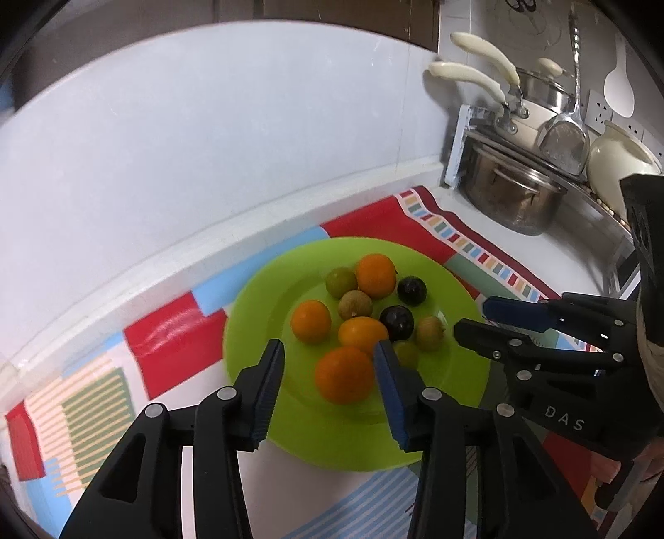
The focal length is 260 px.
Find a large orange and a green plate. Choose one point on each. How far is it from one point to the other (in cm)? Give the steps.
Large orange: pixel (374, 270), depth ~ 21.0 cm
Green plate: pixel (328, 435), depth ~ 14.4 cm
Gap in the image plane ~ 11.5 cm
Depth gap = 21.0 - 14.4 = 6.6 cm
Straight-line distance = sqrt(gap in the image plane**2 + depth gap**2) = sqrt(11.5**2 + 6.6**2) = 13.3 cm
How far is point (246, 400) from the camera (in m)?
0.076
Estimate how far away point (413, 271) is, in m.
0.244
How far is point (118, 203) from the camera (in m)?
0.144
